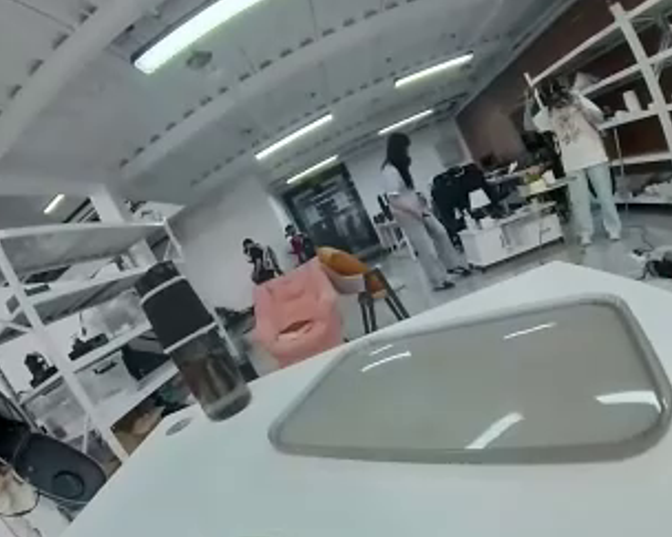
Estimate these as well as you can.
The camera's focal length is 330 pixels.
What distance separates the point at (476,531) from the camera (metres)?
0.146 metres.
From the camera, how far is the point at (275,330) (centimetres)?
235.8 centimetres.
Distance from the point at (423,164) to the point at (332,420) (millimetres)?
6718 millimetres.
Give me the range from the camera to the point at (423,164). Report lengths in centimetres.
650.0 centimetres.
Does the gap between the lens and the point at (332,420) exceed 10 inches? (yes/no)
Yes.
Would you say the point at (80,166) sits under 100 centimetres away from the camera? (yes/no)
No.
